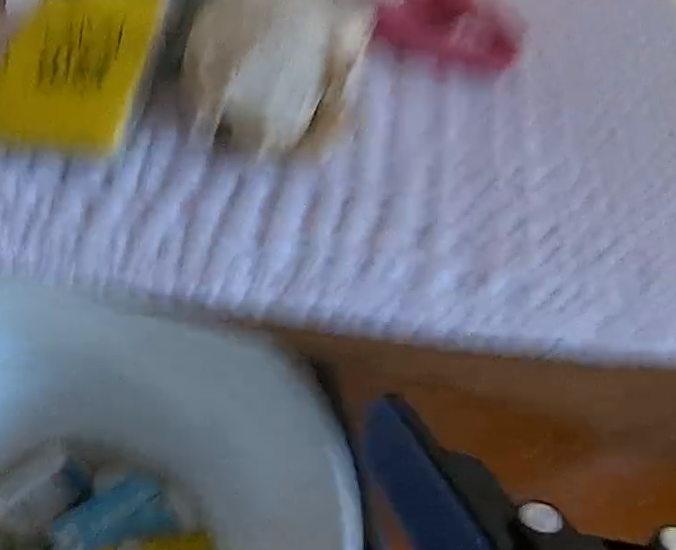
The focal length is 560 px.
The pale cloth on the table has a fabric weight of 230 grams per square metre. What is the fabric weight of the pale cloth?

230 grams per square metre

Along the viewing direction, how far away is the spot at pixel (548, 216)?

The spot at pixel (548, 216) is at a depth of 17.4 cm.

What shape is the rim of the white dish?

curved, rounded

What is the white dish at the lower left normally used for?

holding food

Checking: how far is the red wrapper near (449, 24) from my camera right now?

Looking through the camera, the red wrapper near (449, 24) is about 21.5 cm away.

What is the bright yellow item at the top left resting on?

a pale ribbed cloth

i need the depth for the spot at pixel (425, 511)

The spot at pixel (425, 511) is at a depth of 9.7 cm.

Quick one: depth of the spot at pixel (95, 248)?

The distance between the lens and the spot at pixel (95, 248) is 14.0 cm.

